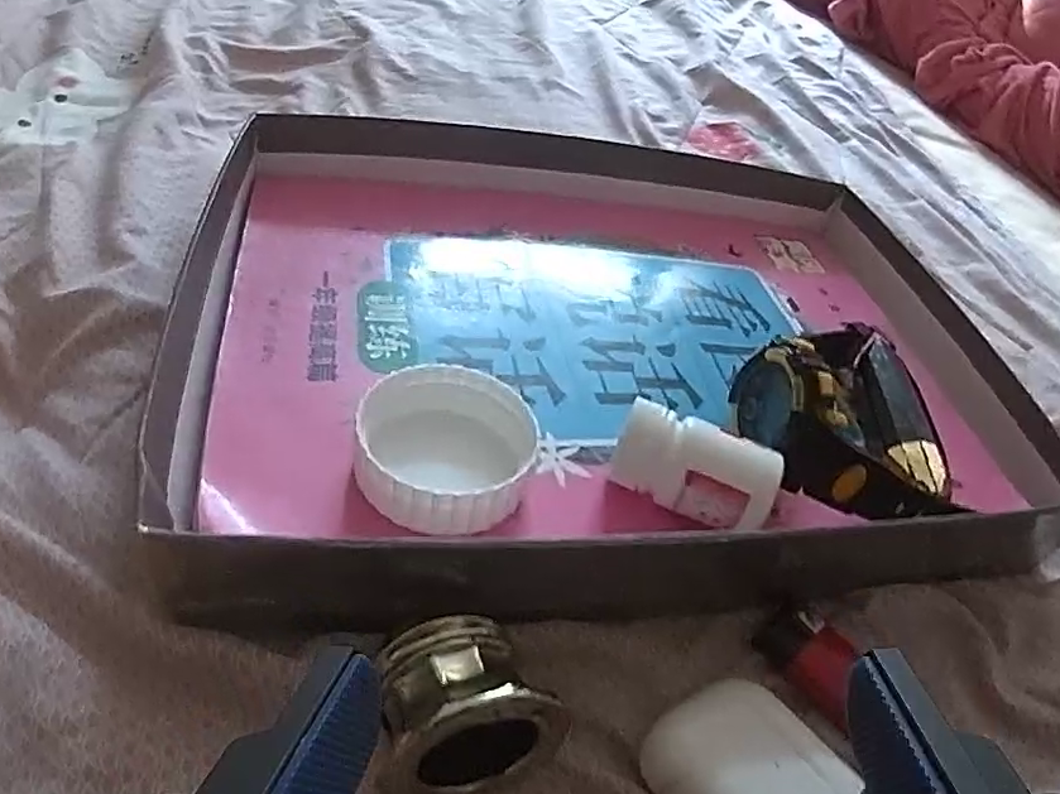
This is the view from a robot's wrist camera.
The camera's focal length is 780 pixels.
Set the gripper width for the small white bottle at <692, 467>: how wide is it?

I'd put it at 3 cm.

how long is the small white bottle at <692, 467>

I'd say 5 cm.

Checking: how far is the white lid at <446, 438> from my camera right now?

Roughly 21 cm.

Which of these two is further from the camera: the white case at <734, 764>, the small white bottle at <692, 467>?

The small white bottle, by depth.

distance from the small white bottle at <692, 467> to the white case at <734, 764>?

Straight line: 8 cm.

